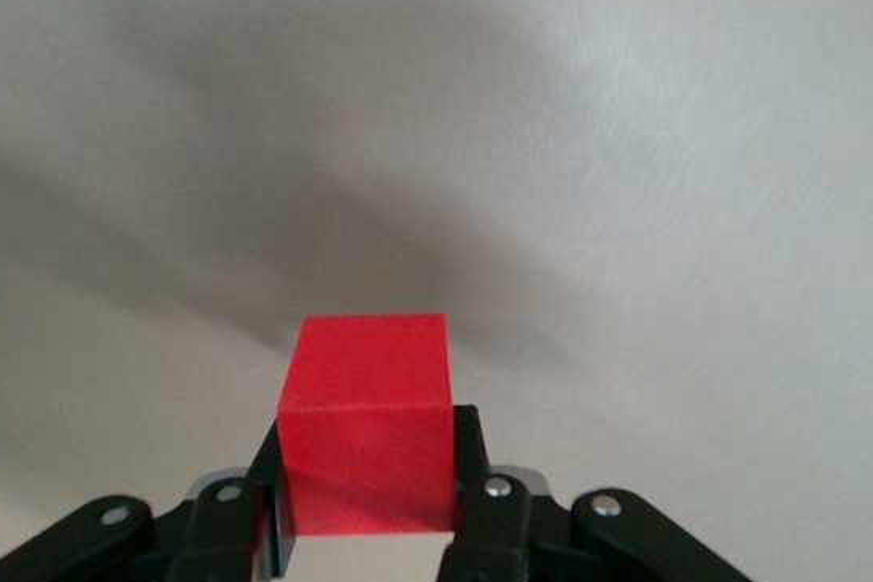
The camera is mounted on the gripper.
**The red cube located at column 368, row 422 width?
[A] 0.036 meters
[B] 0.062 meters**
A

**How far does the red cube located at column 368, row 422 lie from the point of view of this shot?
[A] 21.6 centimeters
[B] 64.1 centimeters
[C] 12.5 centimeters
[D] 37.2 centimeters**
C

